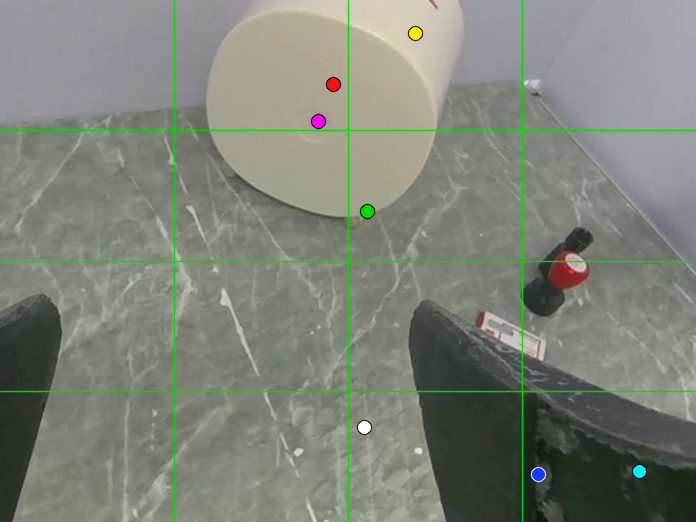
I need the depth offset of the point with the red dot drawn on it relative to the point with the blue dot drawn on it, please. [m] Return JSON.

{"result_m": 0.470}

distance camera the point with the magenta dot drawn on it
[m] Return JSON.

{"result_m": 0.592}

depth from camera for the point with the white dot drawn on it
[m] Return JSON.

{"result_m": 0.573}

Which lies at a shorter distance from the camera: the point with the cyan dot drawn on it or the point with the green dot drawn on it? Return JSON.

{"result": "point with the cyan dot drawn on it"}

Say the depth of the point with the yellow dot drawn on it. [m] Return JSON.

{"result_m": 0.546}

